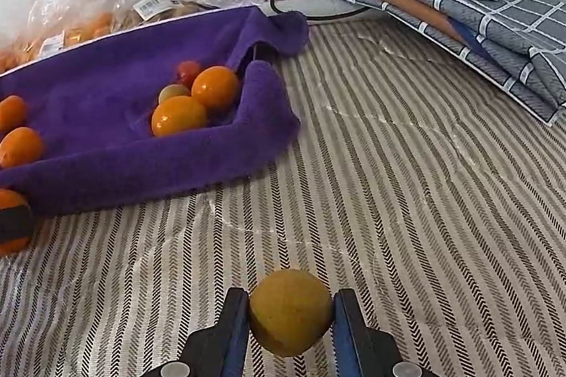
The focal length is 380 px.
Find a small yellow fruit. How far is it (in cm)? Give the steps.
Pixel: (291, 302)
Endpoints: (291, 268), (291, 356)
Span in the image = 356 - 268 = 88 px
Actual span ~ 2.7 cm
Depth = focal length * actual span / span in the image = 380 * 2.7 / 88 = 11.7 cm
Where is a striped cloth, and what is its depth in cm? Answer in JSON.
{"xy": [555, 263], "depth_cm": 15.1}
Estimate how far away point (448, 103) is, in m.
0.244
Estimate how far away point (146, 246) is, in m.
0.190
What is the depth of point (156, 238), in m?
0.193
